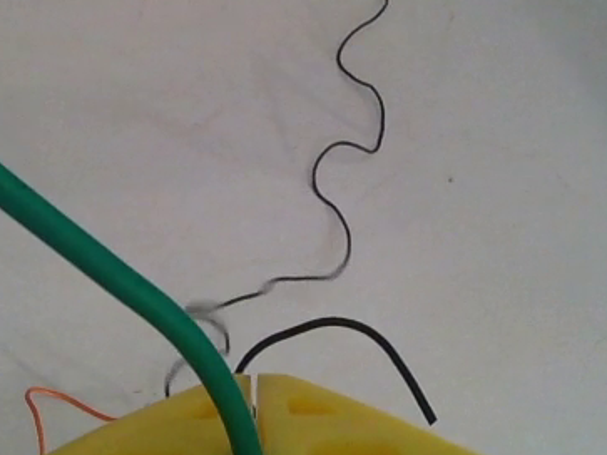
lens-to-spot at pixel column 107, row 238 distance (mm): 290
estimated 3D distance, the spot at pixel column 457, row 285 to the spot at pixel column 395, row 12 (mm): 160
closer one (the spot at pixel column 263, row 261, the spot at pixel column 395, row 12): spot at pixel column 263, row 261
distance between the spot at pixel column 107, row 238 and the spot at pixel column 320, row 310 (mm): 106
